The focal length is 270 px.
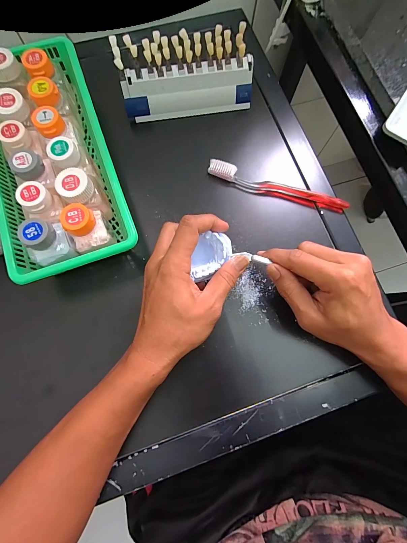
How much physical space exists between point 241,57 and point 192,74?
0.07 m

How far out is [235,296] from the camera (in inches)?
13.13

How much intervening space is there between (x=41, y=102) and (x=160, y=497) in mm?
533

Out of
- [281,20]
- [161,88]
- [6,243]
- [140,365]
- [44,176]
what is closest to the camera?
[140,365]

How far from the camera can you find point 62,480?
0.726ft

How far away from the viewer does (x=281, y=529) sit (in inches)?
12.31

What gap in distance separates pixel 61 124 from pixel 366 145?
369 millimetres

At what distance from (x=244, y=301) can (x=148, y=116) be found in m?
0.29

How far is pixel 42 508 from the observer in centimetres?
21.2

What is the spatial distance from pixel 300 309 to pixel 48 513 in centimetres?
27.5

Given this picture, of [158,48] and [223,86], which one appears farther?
[223,86]

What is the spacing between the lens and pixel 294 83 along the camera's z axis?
25.91 inches

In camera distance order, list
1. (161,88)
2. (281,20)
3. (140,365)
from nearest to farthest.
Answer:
(140,365) < (161,88) < (281,20)

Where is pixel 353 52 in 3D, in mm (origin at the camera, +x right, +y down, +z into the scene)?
(200, -292, 360)

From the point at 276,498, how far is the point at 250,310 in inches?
11.48

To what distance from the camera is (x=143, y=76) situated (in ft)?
1.15

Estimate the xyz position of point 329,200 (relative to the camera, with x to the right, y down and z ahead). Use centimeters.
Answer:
(16.9, -9.5, 36.2)

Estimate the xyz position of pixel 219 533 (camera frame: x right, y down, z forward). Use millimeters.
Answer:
(22, 350, 362)

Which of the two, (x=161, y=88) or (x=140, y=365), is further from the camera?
(x=161, y=88)

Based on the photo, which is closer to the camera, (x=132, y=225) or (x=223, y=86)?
(x=132, y=225)

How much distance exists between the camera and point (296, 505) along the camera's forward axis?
344 mm

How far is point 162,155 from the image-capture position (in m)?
0.43

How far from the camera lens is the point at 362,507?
1.088ft
